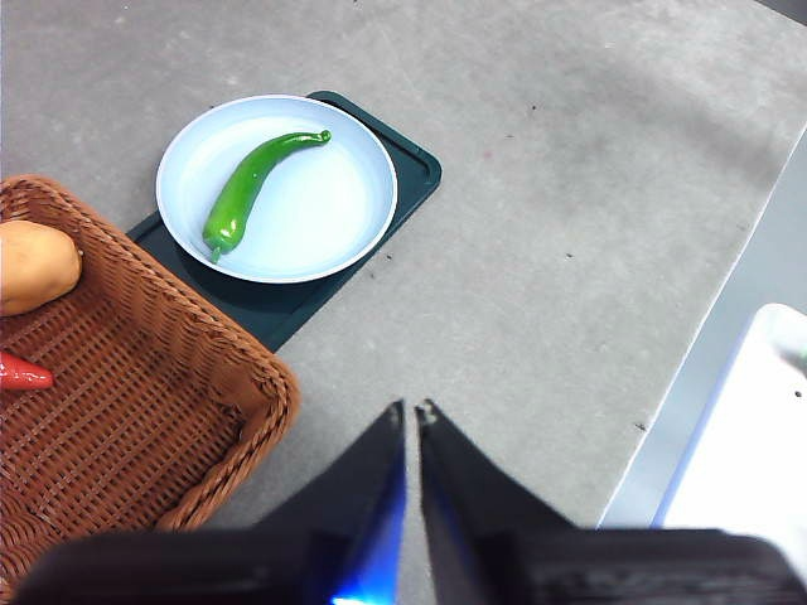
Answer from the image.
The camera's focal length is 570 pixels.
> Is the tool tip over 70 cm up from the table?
Nope
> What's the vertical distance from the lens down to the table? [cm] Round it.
The camera is at 42 cm.
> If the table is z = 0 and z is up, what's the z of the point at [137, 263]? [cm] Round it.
It's 6 cm up.
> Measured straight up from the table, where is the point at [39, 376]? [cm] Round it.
It's 3 cm up.
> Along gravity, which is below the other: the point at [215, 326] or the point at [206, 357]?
It's the point at [206, 357].
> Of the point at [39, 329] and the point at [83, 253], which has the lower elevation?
It's the point at [39, 329].
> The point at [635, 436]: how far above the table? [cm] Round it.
It's 0 cm up.
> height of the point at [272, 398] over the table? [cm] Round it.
It's 5 cm up.
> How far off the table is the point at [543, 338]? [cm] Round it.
It's 0 cm up.
